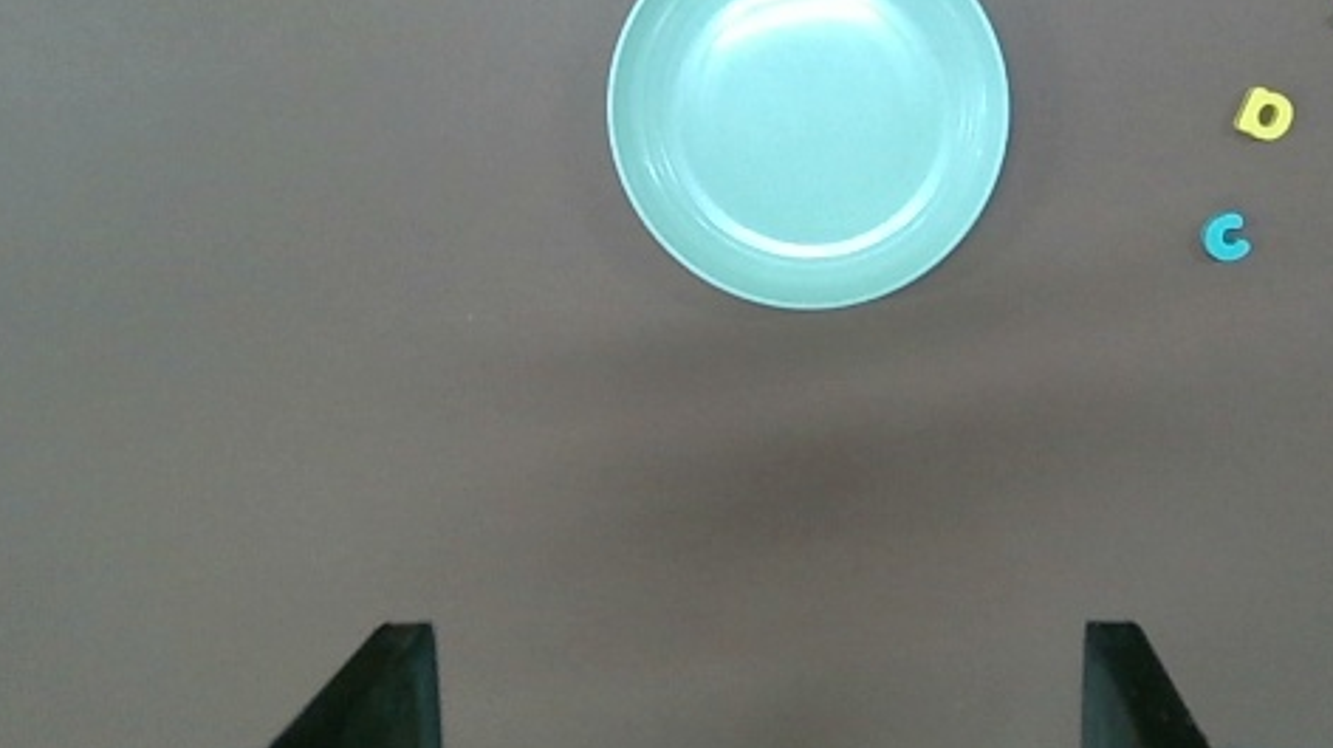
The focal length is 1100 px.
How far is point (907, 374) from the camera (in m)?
0.583
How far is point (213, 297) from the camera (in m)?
0.577
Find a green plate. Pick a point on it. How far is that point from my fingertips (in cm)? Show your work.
Where the fingertips would meet: at (764, 646), depth ≈ 16.4 cm
Green plate: at (809, 71), depth ≈ 55.5 cm
Ahead = object depth - fingertip depth = 55.5 - 16.4 = 39.1 cm
Right of the fingertips ≈ -0.2 cm
Down from the fingertips ≈ -14.4 cm
Distance = √(ahead² + right² + down²) = √(39.1² + (-0.2)² + (-14.4)²) = 41.7 cm
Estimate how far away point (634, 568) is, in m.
0.599
